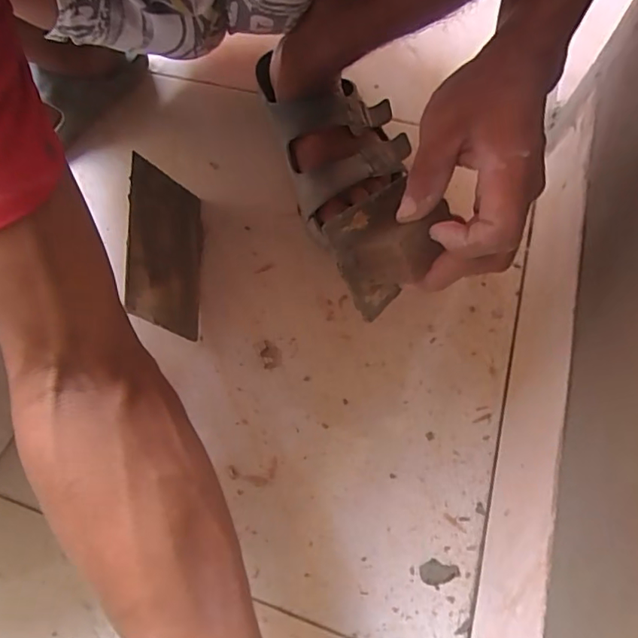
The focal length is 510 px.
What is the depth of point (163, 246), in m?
0.464
